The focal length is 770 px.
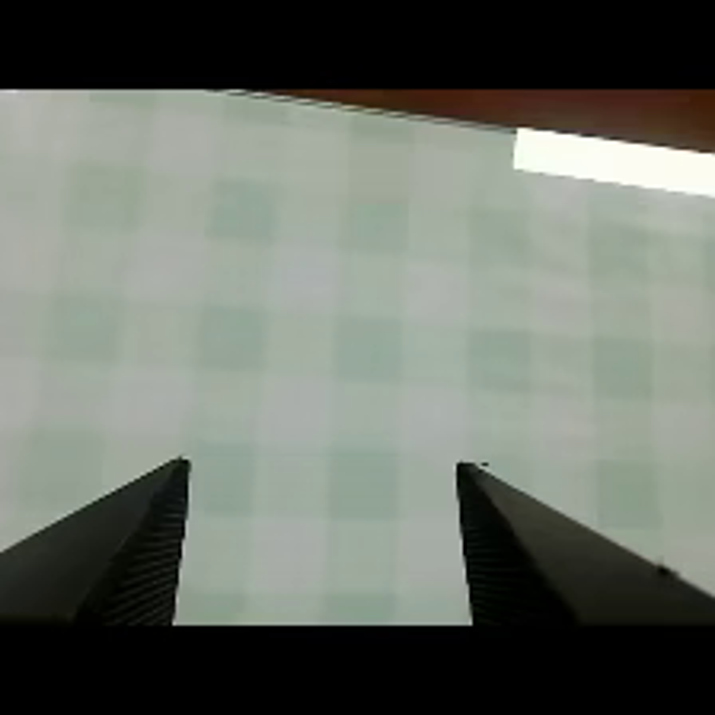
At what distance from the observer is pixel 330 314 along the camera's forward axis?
42.7 centimetres

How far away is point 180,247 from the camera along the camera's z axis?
421 millimetres

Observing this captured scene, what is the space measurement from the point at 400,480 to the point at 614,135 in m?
0.266

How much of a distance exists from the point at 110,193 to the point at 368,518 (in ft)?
0.743

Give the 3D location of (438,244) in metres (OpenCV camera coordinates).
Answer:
(0.062, -0.074, 0.450)

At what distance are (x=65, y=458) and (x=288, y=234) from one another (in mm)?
170

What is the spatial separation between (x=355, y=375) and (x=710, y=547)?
0.736 feet

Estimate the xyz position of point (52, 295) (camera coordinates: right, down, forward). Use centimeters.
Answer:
(-14.7, -3.9, 40.2)

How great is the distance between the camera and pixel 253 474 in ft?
1.306

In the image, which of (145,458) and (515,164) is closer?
(145,458)

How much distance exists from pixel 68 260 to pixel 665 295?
35.0cm

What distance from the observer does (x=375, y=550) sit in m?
0.400

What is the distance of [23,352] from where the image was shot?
392 mm

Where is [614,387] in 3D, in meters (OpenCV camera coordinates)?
(0.164, 0.010, 0.448)

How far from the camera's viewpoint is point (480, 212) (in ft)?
1.507

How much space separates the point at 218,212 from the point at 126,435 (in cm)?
13.5

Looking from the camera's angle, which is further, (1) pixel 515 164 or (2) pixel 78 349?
(1) pixel 515 164

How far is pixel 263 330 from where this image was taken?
41.8cm

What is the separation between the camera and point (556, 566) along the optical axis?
0.084 meters

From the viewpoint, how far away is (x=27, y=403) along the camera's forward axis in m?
0.386
